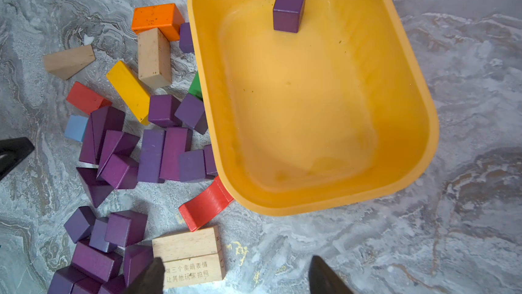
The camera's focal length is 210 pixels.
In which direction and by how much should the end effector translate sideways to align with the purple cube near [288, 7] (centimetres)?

right: 5.6

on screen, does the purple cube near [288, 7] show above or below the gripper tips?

above

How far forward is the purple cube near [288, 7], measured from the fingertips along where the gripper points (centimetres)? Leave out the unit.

19.4

